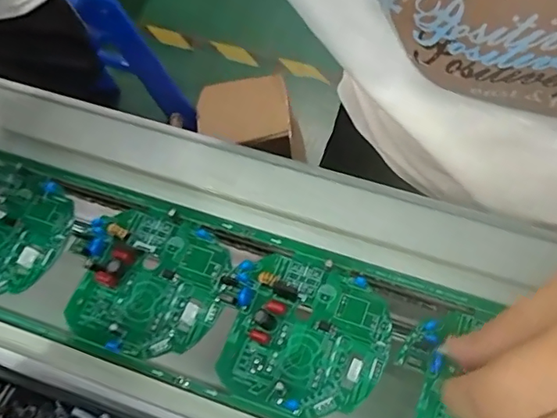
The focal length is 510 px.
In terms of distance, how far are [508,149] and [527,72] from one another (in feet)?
0.237

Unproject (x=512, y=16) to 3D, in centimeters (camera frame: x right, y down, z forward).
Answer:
(10.2, -8.3, 21.8)

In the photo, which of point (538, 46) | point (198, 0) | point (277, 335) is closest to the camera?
point (538, 46)

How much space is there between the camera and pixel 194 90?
64.93 inches

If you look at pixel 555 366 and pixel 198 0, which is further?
pixel 198 0

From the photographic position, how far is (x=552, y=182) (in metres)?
0.305

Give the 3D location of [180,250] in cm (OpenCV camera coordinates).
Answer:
(-5.6, 2.5, 30.6)

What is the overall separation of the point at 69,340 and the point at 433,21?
0.830 ft

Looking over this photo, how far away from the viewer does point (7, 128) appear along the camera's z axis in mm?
363

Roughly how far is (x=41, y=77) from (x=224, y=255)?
467mm

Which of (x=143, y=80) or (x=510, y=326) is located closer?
(x=510, y=326)

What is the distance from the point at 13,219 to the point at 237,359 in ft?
0.552

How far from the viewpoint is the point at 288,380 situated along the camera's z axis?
0.852 ft

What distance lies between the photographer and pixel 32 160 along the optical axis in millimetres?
349

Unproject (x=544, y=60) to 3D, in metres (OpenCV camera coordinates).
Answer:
(0.123, -0.069, 0.229)

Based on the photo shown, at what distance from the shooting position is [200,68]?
1.635m

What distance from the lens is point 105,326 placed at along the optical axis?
0.292 m

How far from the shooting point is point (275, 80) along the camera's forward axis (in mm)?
1160

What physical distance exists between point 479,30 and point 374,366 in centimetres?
17.2

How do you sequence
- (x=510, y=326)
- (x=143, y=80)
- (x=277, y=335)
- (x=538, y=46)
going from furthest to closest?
(x=143, y=80)
(x=277, y=335)
(x=538, y=46)
(x=510, y=326)

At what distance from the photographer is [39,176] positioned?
0.343 metres

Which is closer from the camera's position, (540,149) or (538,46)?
(538,46)
